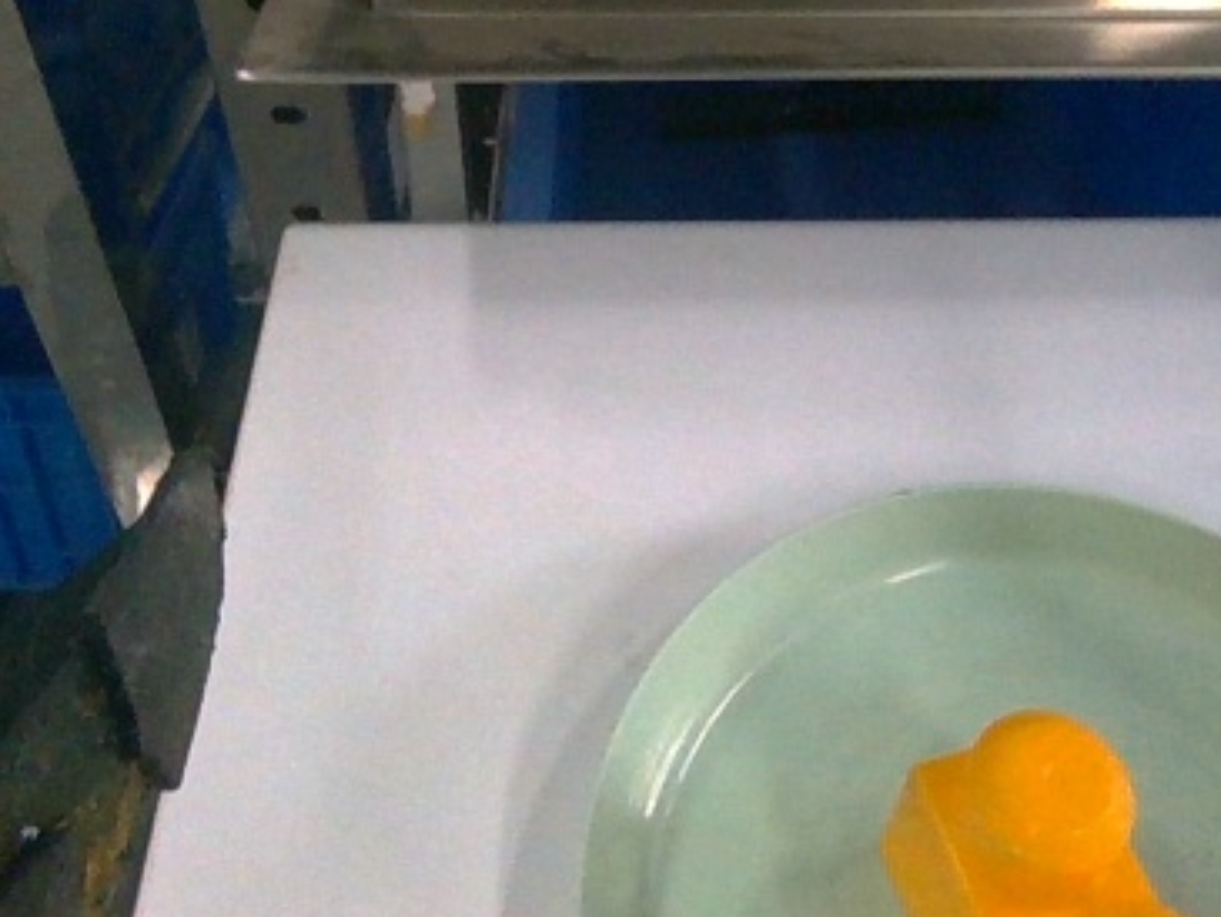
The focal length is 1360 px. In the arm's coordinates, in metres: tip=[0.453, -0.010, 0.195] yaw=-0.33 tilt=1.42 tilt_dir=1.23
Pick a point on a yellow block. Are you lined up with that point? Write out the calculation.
Yellow block: at (1055, 878)
Going straight down, the gripper lands: below the image
Offset right in the image ≈ 0.056 m
Offset up in the image ≈ 0.037 m
Image right, in the arm's axes = (cos(yaw), sin(yaw)) = (cos(-0.33), sin(-0.33)) = (0.946, -0.324)
Image up, in the arm's axes = (-sin(yaw), cos(yaw)) = (0.324, 0.946)
Move = offset right * image right + offset up * image up = 0.056 * (0.946, -0.324) + 0.037 * (0.324, 0.946) = (0.065, 0.017) m
Target = tip + move = (0.453, -0.010) + (0.065, 0.017) = (0.518, 0.007) m
Distance to move = sqrt(0.065^2 + 0.017^2) = 0.067 m
Lined up (within 0.02 m)? 0.067 >= 0.02, so no
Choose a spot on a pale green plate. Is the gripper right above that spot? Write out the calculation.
Pale green plate: at (814, 671)
Going straight down, the gripper lands: below the image
Offset right in the image ≈ 0.029 m
Offset up in the image ≈ 0.103 m
Image right, in the arm's axes = (cos(yaw), sin(yaw)) = (cos(-0.33), sin(-0.33)) = (0.946, -0.324)
Image up, in the arm's axes = (-sin(yaw), cos(yaw)) = (0.324, 0.946)
Move = offset right * image right + offset up * image up = 0.029 * (0.946, -0.324) + 0.103 * (0.324, 0.946) = (0.061, 0.088) m
Target = tip + move = (0.453, -0.010) + (0.061, 0.088) = (0.514, 0.078) m
Distance to move = sqrt(0.061^2 + 0.088^2) = 0.107 m
Lined up (within 0.02 m)? 0.107 >= 0.02, so no
